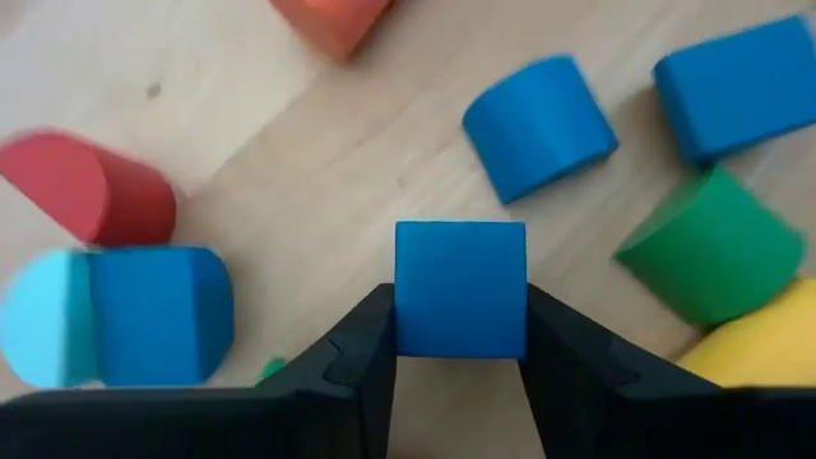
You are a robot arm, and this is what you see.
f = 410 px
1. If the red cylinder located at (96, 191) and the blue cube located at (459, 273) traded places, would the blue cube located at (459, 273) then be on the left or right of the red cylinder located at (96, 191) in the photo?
left
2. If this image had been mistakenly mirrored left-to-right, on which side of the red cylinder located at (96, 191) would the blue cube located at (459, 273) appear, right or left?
left
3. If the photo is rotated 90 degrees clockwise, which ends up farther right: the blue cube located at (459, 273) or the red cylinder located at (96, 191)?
the red cylinder
